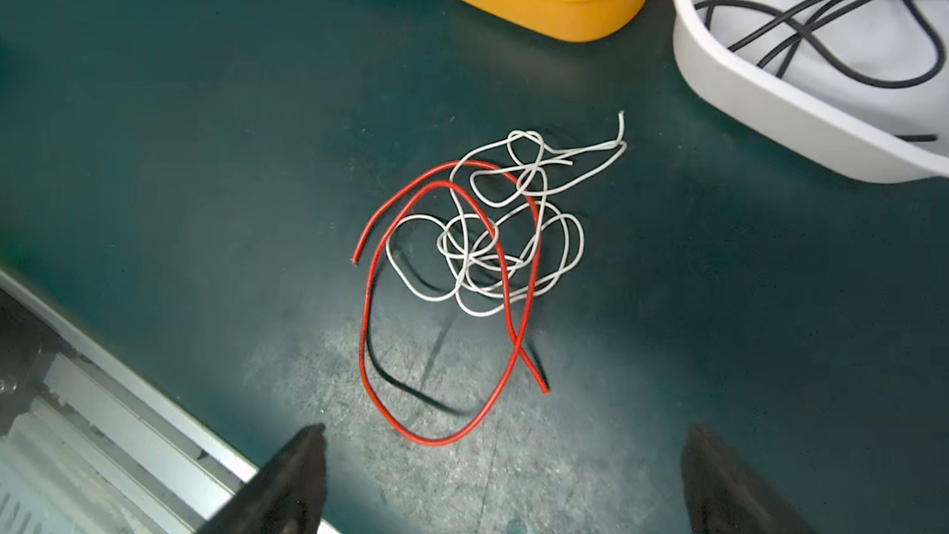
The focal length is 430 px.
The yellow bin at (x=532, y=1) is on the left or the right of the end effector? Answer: The answer is right.
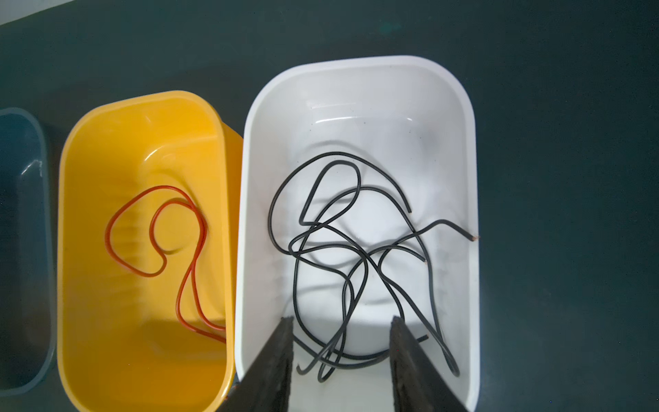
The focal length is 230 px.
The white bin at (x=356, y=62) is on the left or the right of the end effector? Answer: The answer is right.
